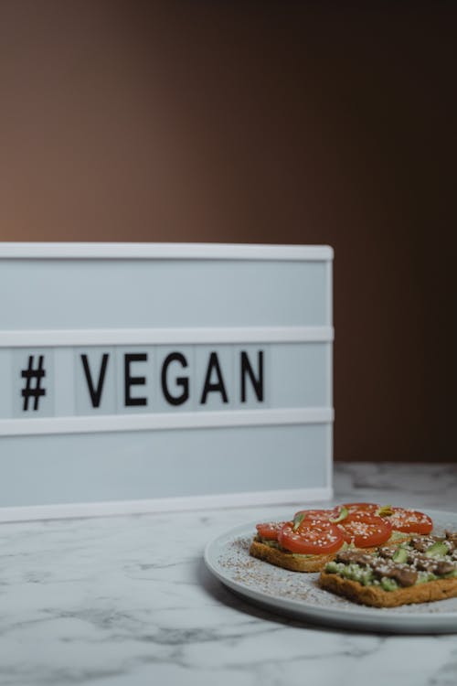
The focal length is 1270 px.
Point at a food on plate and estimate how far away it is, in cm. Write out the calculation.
Pixel: (334, 534)
Edge pixels: (249, 549), (429, 518)
Size in pixels = √((429 − 249)² + (549 − 518)²) = 183 px
True size ≈ 13.2 cm
Depth = focal length × true size ÷ size in pixels = 1270 × 13.2 ÷ 183 = 91.6 cm
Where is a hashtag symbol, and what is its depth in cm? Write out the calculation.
Pixel: (29, 383)
Edge pixels: (26, 411), (34, 355)
Size in pixels = √((34 − 26)² + (411 − 355)²) = 57 px
True size ≈ 4.8 cm
Depth = focal length × true size ÷ size in pixels = 1270 × 4.8 ÷ 57 = 106.9 cm
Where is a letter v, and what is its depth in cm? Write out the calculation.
Pixel: (100, 379)
Edge pixels: (95, 406), (103, 353)
Size in pixels = √((103 − 95)² + (406 − 353)²) = 54 px
True size ≈ 4.6 cm
Depth = focal length × true size ÷ size in pixels = 1270 × 4.6 ÷ 54 = 108.2 cm
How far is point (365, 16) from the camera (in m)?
1.32
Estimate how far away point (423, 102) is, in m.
1.33
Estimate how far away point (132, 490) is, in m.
1.10
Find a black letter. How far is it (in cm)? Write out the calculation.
Pixel: (214, 385)
Edge pixels: (203, 404), (214, 352)
Size in pixels = √((214 − 203)² + (404 − 352)²) = 53 px
True size ≈ 4.7 cm
Depth = focal length × true size ÷ size in pixels = 1270 × 4.7 ÷ 53 = 112.6 cm
